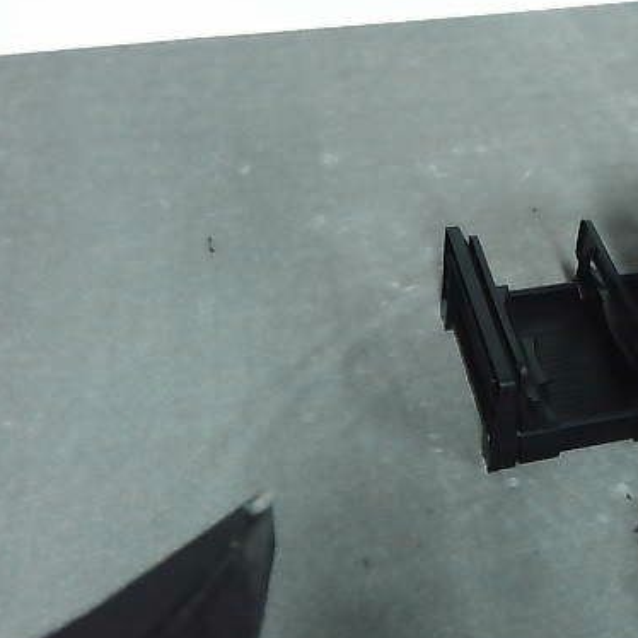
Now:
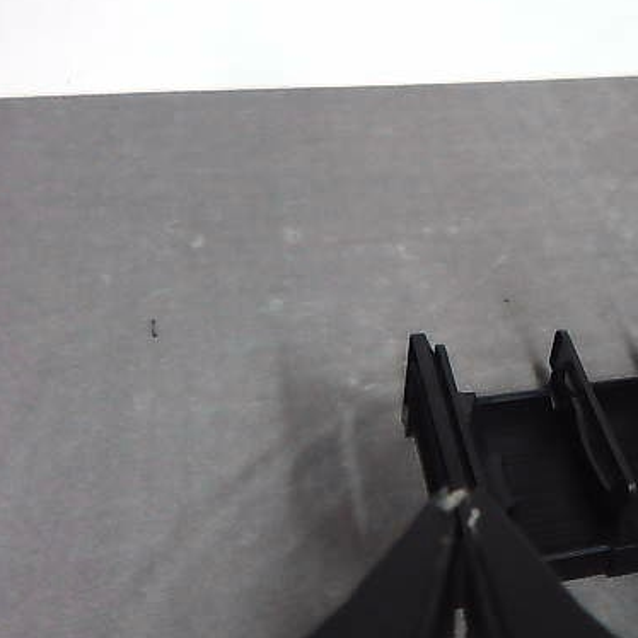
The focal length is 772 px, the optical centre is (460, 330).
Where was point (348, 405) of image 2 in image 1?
[391, 304]
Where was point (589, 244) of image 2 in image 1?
[612, 157]
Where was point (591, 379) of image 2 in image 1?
[618, 270]
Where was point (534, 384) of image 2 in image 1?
[562, 279]
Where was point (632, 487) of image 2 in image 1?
out of view
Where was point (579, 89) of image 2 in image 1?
[598, 15]
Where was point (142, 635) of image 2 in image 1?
[221, 495]
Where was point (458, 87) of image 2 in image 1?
[480, 19]
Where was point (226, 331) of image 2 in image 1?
[275, 245]
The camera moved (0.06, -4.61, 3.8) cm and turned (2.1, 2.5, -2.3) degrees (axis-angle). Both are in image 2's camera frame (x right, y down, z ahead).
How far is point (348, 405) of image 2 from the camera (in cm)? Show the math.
Match in image 1: (391, 304)
Lens distortion: small
Corrected for the turn = (391, 304) rotated by (-2.1, -2.5, 2.3) degrees = (357, 329)
Parallax in y = 329 − 405 = -76 px
Pixels from centre = 329 − 330 = -1 px
Depth = (focal length × move down − pixels from centre × move ahead) / parallax = (772 × (-4.61) − (-1) × 3.8) / (-76) = (-3558.92 − (-3.8)) / (-76) = -3555.12 / (-76) = 46.8 cm
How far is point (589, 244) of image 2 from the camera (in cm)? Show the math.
Match in image 1: (612, 157)
Lens distortion: small
Corrected for the turn = (612, 157) rotated by (-2.1, -2.5, 2.3) degrees = (582, 193)
Parallax in y = 193 − 244 = -51 px
Pixels from centre = 193 − 330 = -137 px
Depth = (focal length × move down − pixels from centre × move ahead) / parallax = (772 × (-4.61) − (-137) × 3.8) / (-51) = (-3558.92 − (-520.6)) / (-51) = -3038.32 / (-51) = 59.6 cm
